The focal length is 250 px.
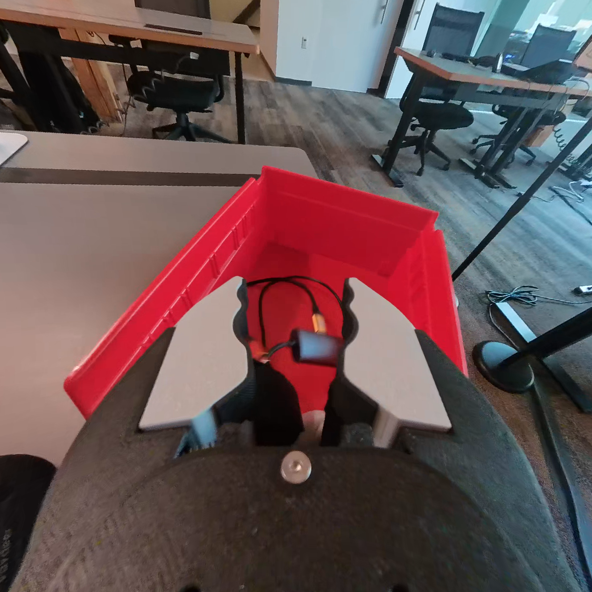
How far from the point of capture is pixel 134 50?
1196 mm

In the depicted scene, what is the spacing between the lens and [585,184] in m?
2.524

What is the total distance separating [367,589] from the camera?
0.120ft

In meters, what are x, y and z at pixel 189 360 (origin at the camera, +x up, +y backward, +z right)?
(-0.020, -0.078, -0.034)

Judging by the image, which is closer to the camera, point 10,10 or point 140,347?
point 140,347

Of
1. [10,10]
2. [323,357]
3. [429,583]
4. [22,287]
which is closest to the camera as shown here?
[429,583]

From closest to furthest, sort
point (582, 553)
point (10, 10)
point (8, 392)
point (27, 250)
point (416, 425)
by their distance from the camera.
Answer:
point (416, 425)
point (8, 392)
point (27, 250)
point (582, 553)
point (10, 10)

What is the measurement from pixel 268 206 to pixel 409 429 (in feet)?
1.030

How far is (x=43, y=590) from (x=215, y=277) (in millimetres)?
219

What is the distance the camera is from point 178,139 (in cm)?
206.7

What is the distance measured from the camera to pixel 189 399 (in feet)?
0.219

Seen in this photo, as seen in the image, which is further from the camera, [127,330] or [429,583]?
[127,330]

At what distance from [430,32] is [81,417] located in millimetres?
3049

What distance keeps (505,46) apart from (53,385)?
578.2 centimetres

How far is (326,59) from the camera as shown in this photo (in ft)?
11.882

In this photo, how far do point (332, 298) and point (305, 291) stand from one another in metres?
0.036

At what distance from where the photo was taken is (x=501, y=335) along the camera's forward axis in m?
1.238

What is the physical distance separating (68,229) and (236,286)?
1.185 feet

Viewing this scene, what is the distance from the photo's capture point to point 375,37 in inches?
138.94

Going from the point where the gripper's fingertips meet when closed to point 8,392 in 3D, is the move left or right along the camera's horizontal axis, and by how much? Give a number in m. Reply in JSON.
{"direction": "left", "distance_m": 0.239}

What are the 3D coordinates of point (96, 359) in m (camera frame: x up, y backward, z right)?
(-0.035, -0.137, -0.110)

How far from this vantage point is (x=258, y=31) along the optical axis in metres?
4.335

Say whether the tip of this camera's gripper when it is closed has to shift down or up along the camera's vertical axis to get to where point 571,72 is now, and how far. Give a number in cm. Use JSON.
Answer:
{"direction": "up", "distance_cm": 137.5}

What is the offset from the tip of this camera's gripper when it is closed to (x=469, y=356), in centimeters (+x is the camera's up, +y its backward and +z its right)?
(-29.0, -100.6, 80.4)

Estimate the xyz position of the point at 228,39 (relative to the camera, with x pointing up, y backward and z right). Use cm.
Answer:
(125.1, -121.2, -32.9)

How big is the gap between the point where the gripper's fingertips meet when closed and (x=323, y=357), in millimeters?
69

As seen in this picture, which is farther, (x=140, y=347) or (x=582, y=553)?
(x=582, y=553)
